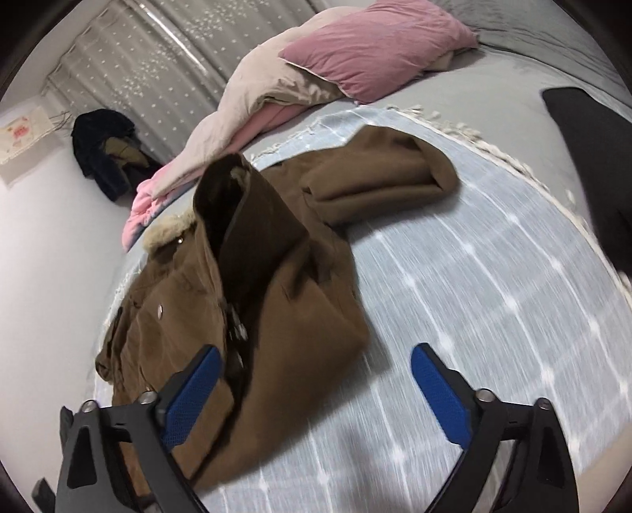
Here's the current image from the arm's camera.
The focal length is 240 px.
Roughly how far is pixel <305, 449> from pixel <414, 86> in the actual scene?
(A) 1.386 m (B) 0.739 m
(B) 0.739 m
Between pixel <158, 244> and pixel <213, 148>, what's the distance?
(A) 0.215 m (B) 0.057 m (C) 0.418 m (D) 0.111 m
(C) 0.418 m
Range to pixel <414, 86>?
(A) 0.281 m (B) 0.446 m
(B) 0.446 m
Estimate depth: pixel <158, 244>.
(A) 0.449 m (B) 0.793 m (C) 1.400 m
(A) 0.449 m
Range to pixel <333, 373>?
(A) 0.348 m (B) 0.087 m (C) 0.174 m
(C) 0.174 m
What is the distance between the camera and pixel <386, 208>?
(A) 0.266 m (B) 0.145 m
(A) 0.266 m
